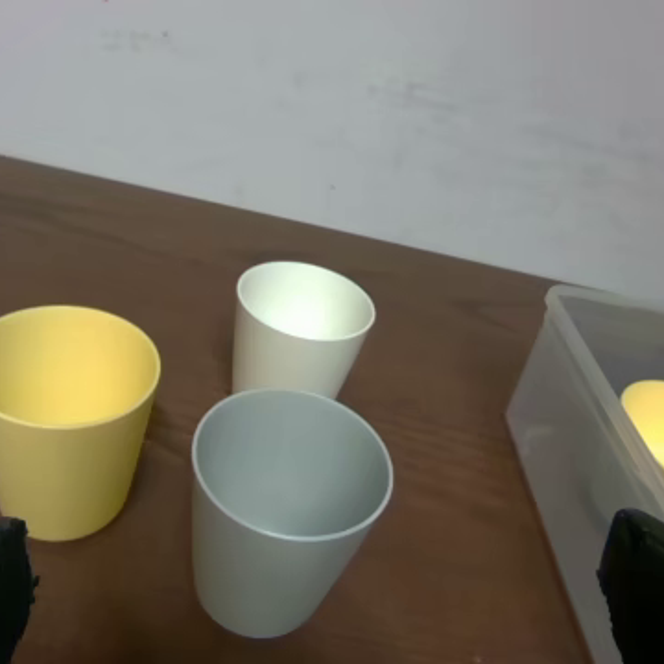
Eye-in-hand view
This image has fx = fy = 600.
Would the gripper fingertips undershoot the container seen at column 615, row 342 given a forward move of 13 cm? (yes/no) Yes
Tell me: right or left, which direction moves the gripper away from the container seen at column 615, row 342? Left
